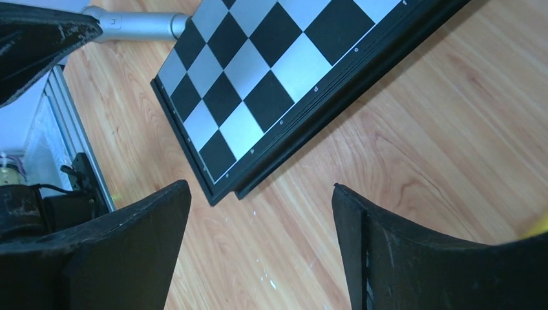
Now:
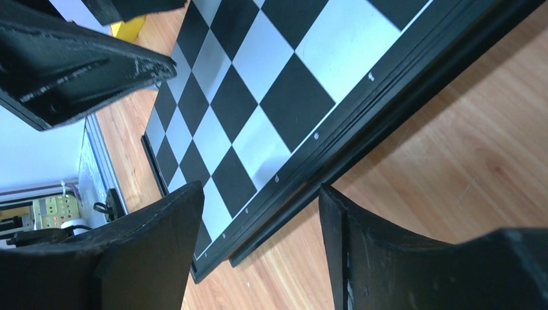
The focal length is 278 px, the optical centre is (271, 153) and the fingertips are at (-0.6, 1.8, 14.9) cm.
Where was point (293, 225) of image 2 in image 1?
[308, 147]
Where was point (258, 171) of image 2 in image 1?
[297, 86]
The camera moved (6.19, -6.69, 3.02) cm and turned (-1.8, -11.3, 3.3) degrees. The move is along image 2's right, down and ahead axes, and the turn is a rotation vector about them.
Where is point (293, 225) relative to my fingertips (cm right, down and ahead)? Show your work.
Match in image 1: (308, 147)
Lens distortion: small
Corrected for the turn = (308, 147) rotated by (1.8, 11.3, -3.3) degrees = (365, 134)
Parallax in y = 134 − 225 = -91 px
Pixels from centre = 134 − 153 = -19 px
Depth = (focal length × move down − pixels from centre × move ahead) / parallax = (278 × (-6.69) − (-19) × 3.02) / (-91) = (-1859.82 − (-57.38)) / (-91) = -1802.44 / (-91) = 19.8 cm
Right of the camera = (x − centre x) × depth / focal length = (293 − 271) × 19.8 / 278 = 1.6 cm
Down from the camera = (y − centre y) × depth / focal length = (225 − 153) × 19.8 / 278 = 5.1 cm
Offset = (right, down, depth) − fingertips = (1.6, 5.1, 19.8) − (-0.6, 1.8, 14.9) = (2.2, 3.3, 4.9) cm
Between the fingers? no
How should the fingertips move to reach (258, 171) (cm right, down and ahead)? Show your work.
Match in image 1: (297, 86)
Lens distortion: small
Corrected for the turn = (297, 86) rotated by (1.8, 11.3, -3.3) degrees = (350, 71)
Parallax in y = 71 − 171 = -100 px
Pixels from centre = 71 − 153 = -82 px
Depth = (focal length × move down − pixels from centre × move ahead) / parallax = (278 × (-6.69) − (-82) × 3.02) / (-100) = (-1859.82 − (-247.64)) / (-100) = -1612.18 / (-100) = 16.1 cm
Right of the camera = (x − centre x) × depth / focal length = (258 − 271) × 16.1 / 278 = -0.8 cm
Down from the camera = (y − centre y) × depth / focal length = (171 − 153) × 16.1 / 278 = 1.0 cm
Offset = (right, down, depth) − fingertips = (-0.8, 1.0, 16.1) − (-0.6, 1.8, 14.9) = (-0.2, -0.8, 1.2) cm
Between the fingers? maybe
